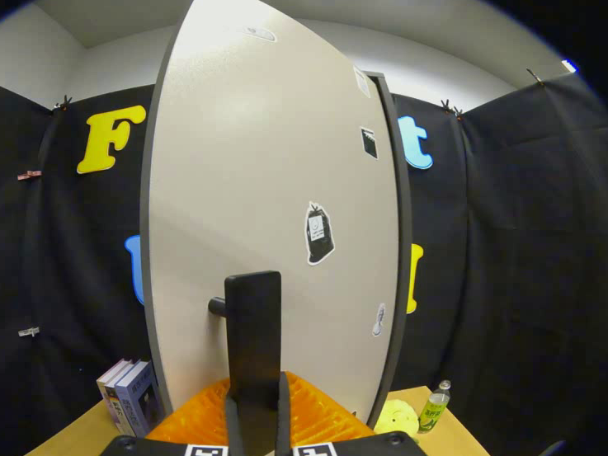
3D dist the small green bottle located at (434, 406) to the yellow-green ball located at (396, 419): 0.109 metres
the yellow-green ball located at (396, 419) z distance from camera: 0.458 metres
range point (399, 87) to point (47, 231): 1.425 metres
